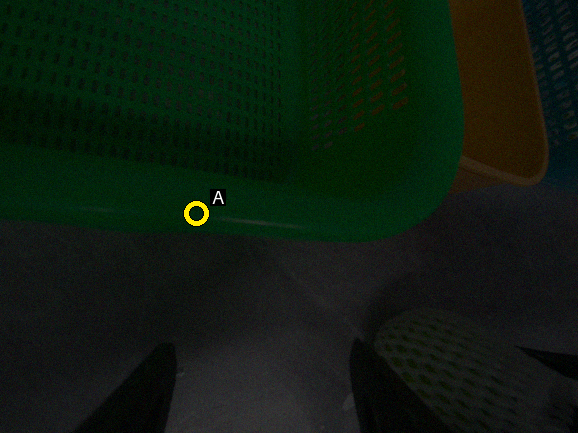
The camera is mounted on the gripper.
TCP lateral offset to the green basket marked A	19 mm to the left
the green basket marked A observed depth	64 mm
